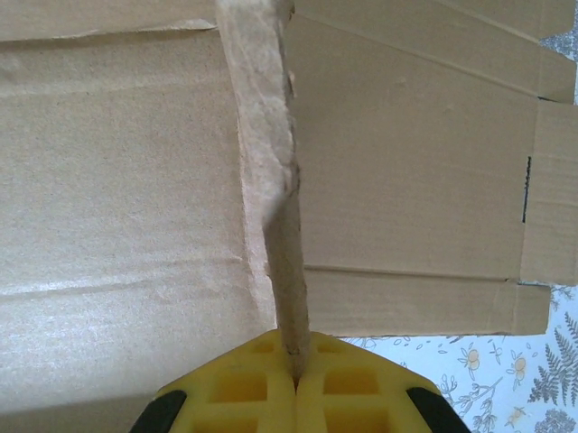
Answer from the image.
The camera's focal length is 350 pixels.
Input: At what distance from the camera does the spot at pixel [556, 381] appear?
Output: 325 millimetres
Input: At what distance from the camera does the spot at pixel [532, 288] appear?
Output: 310 millimetres
Input: At what distance from the camera does the spot at pixel [368, 52] appear?
Output: 245 millimetres
Input: At what distance from the camera does the spot at pixel [408, 47] appear?
Output: 257 millimetres
Input: At what distance from the camera does the spot at pixel [208, 393] appear?
Output: 64 millimetres
Input: At what distance from the camera does the spot at pixel [330, 406] appear?
Output: 62 millimetres
Input: depth from camera for the spot at pixel [462, 87]
Output: 276 millimetres
